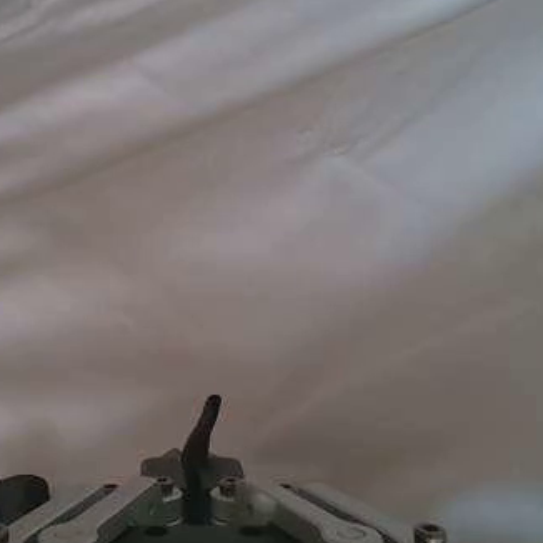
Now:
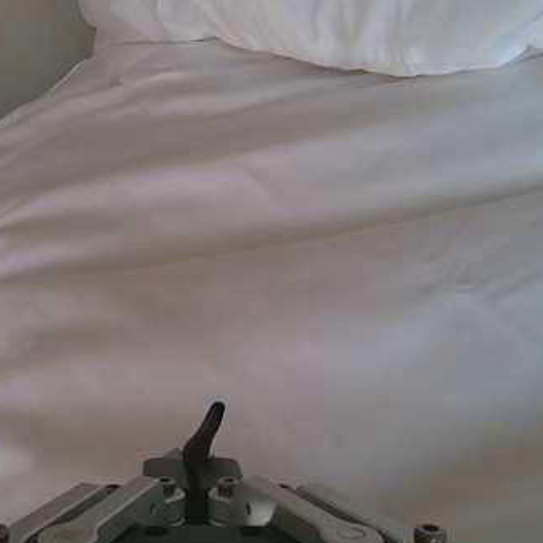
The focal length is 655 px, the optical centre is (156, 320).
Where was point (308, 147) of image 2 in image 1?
[198, 36]
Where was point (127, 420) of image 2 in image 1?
[48, 340]
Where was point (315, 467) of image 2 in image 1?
[214, 352]
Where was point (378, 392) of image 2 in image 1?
[267, 269]
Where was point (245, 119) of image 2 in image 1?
[143, 19]
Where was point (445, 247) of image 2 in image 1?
[322, 114]
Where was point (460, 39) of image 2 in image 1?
out of view
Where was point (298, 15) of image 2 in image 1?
out of view
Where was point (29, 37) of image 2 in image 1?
out of view
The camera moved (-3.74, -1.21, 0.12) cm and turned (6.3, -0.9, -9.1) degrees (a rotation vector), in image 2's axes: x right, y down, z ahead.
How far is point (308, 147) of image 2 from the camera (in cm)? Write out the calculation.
Match in image 1: (198, 36)
Lens distortion: small
With the camera's turn undone = (198, 36) rotated by (-6.3, 0.9, 9.1) degrees = (244, 128)
Shift in x = 244 − 308 = -64 px
Pixels from centre = 244 − 156 = 88 px
Depth = (focal length × move right − pixels from centre × move ahead) / shift = (655 × (-3.74) − 88 × 0.12) / (-64) = (-2449.7 − 10.56) / (-64) = -2460.26 / (-64) = 38.4 cm
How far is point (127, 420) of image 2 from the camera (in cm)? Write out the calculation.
Match in image 1: (48, 340)
Lens distortion: small
With the camera's turn undone = (48, 340) rotated by (-6.3, 0.9, 9.1) degrees = (50, 395)
Shift in x = 50 − 127 = -77 px
Pixels from centre = 50 − 156 = -106 px
Depth = (focal length × move right − pixels from centre × move ahead) / shift = (655 × (-3.74) − (-106) × 0.12) / (-77) = (-2449.7 − (-12.72)) / (-77) = -2436.98 / (-77) = 31.6 cm
